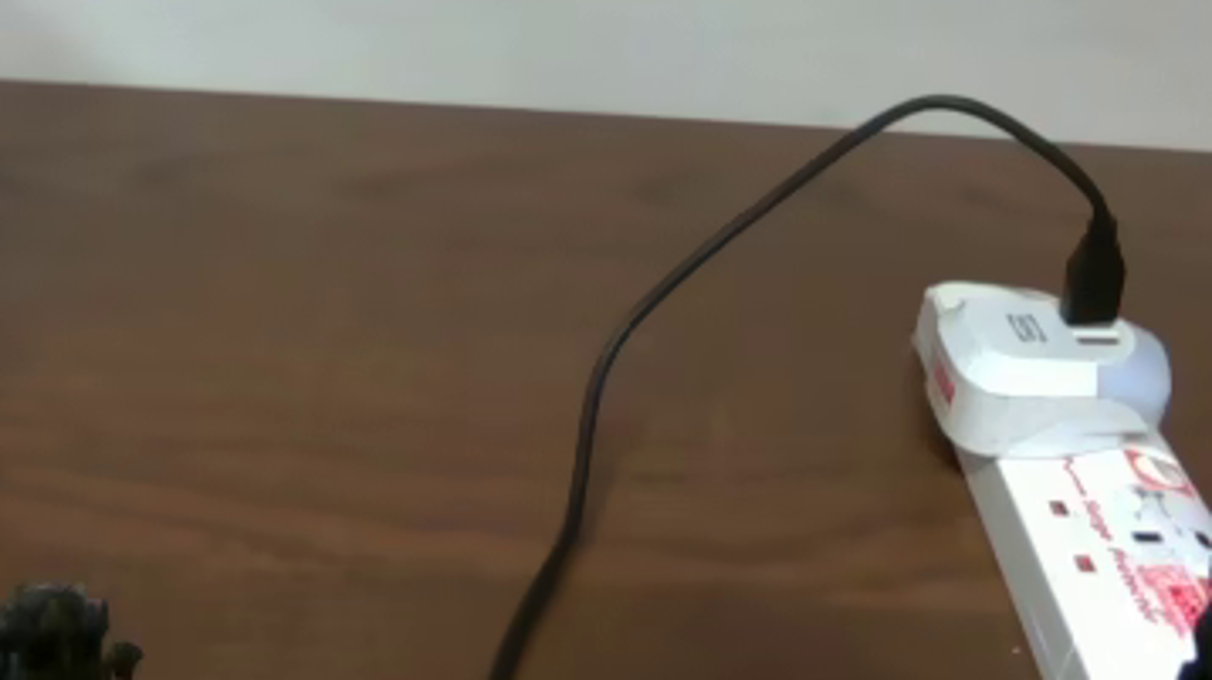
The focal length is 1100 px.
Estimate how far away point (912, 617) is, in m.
0.310
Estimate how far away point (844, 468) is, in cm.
36.3
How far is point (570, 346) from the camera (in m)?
0.414
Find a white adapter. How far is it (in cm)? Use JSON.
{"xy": [1047, 390], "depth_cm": 34.0}
